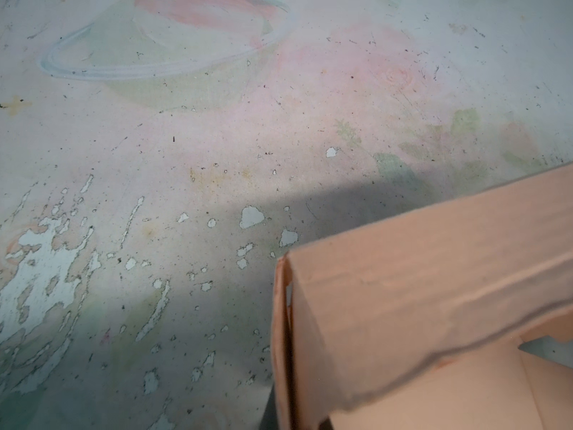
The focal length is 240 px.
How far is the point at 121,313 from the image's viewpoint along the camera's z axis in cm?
16.8

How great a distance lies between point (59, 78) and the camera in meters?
0.249

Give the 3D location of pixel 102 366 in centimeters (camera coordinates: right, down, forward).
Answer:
(-12.0, 9.2, 15.4)

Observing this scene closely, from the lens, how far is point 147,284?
0.177 m

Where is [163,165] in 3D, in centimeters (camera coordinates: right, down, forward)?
(-10.8, -3.9, 21.9)

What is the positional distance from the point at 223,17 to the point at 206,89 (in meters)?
0.114

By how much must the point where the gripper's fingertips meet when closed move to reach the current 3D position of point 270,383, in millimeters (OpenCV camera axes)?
(-13, 48, 67)

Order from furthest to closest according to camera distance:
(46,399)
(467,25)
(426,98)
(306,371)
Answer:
1. (467,25)
2. (426,98)
3. (46,399)
4. (306,371)

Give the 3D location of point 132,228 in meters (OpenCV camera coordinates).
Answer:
(-0.121, 0.010, 0.194)

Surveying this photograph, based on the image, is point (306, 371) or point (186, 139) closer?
point (306, 371)

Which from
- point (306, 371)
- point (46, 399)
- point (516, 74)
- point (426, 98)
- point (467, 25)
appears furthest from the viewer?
point (467, 25)

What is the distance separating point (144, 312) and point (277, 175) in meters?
0.145

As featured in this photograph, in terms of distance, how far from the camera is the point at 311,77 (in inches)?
11.13

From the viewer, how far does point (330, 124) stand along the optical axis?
256mm

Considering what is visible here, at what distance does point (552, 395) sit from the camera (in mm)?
158

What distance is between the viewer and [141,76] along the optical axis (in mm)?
260

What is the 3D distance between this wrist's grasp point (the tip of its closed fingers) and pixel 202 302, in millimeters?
106

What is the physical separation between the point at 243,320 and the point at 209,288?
0.034m

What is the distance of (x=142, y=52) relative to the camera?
27.4cm

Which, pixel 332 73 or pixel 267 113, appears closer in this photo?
pixel 267 113

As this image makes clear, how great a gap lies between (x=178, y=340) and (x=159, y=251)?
0.208ft

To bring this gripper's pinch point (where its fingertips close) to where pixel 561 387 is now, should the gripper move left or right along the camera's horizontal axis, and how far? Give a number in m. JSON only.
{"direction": "right", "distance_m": 0.200}

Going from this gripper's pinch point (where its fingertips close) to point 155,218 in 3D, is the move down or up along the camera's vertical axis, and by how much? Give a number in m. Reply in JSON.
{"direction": "up", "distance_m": 0.055}

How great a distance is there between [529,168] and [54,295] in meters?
0.446

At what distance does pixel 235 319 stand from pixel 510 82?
1.387 feet

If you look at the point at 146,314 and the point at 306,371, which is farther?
the point at 146,314

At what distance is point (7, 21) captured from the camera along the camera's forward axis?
0.902 ft
